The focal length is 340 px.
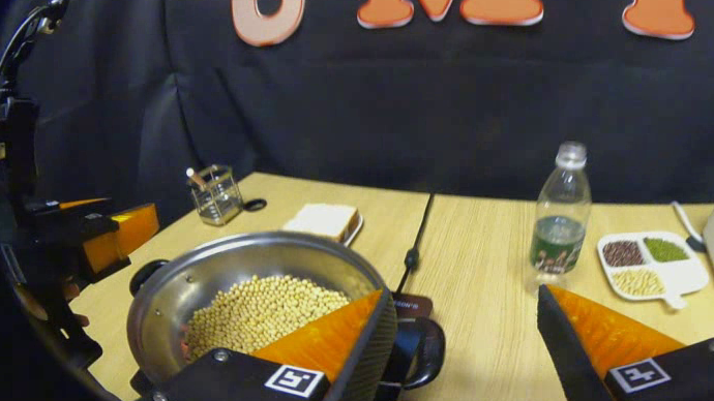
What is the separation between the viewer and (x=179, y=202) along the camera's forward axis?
908 mm

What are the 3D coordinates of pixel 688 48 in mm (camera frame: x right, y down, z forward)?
(577, -298, 303)

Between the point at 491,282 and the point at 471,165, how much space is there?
12.26 inches

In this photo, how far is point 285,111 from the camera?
738mm

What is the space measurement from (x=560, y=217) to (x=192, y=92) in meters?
0.98

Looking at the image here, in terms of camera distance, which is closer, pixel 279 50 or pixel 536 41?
pixel 536 41

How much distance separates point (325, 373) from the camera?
0.09 metres

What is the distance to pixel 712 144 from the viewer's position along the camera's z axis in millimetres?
374

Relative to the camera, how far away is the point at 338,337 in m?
0.11

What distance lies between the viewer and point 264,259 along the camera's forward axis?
353mm

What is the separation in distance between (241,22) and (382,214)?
0.59 metres

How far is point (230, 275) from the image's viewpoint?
1.116ft

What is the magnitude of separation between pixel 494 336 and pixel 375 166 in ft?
1.60

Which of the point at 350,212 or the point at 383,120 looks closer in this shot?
the point at 350,212

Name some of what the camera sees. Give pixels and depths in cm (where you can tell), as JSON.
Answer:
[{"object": "flat black induction cooktop", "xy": [409, 347]}, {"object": "light wooden table", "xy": [481, 256], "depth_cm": 45.9}]

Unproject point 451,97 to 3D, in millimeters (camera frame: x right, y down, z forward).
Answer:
(169, -215, 564)

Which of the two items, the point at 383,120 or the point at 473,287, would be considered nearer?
the point at 473,287

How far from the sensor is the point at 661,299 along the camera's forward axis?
27.7cm
